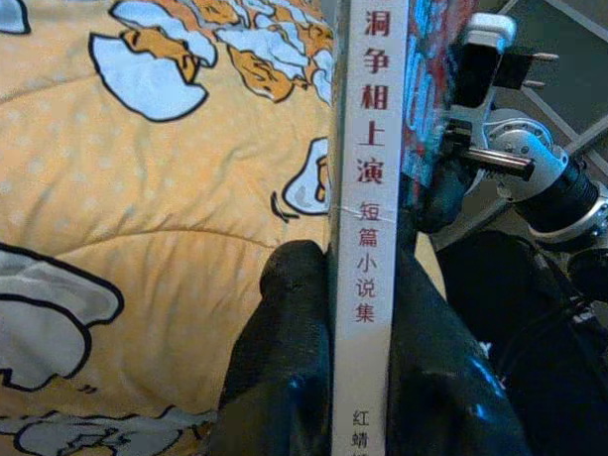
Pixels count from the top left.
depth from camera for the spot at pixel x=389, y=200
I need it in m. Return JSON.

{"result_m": 0.06}

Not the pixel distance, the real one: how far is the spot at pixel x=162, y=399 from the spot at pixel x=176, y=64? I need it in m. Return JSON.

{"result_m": 0.38}

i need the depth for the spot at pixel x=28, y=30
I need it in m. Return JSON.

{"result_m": 0.38}

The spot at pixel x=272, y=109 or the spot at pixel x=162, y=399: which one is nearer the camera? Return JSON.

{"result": "spot at pixel x=162, y=399"}

